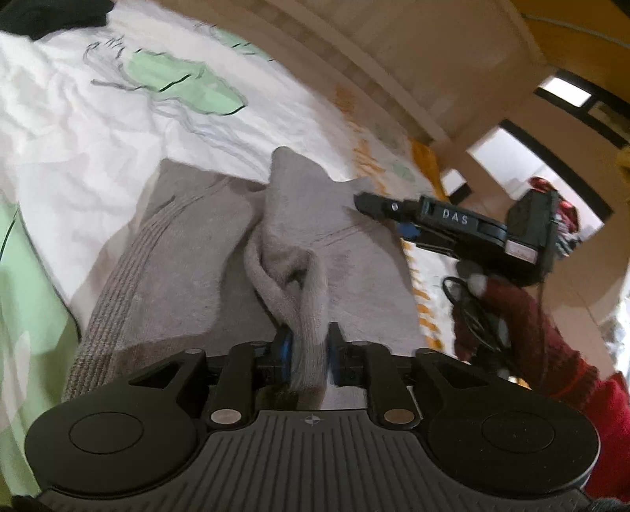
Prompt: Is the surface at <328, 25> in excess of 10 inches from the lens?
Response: yes

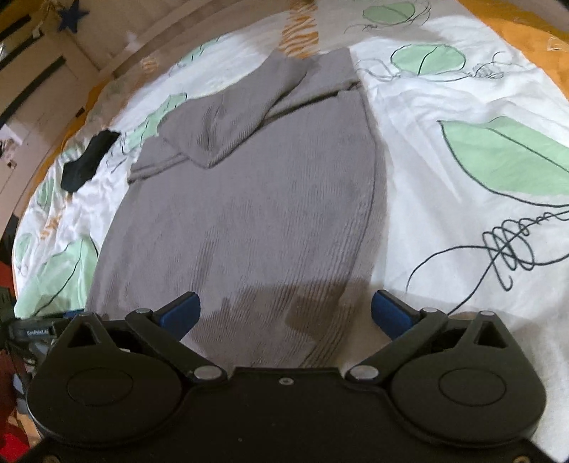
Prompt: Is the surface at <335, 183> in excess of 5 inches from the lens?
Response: yes

